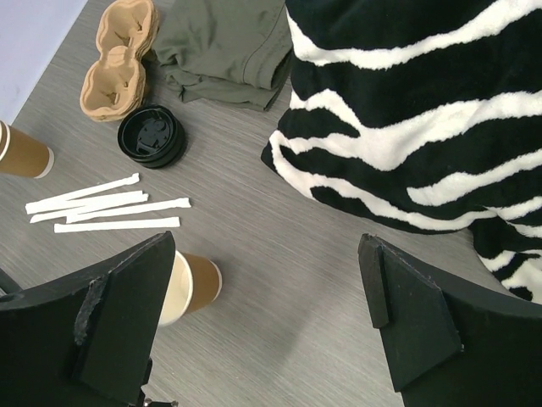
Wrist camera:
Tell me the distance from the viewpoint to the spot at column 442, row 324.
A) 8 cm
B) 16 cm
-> A)
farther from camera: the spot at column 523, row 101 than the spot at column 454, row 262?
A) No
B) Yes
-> A)
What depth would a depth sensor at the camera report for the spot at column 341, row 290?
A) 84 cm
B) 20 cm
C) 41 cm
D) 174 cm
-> C)
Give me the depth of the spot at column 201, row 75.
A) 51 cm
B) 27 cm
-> A)
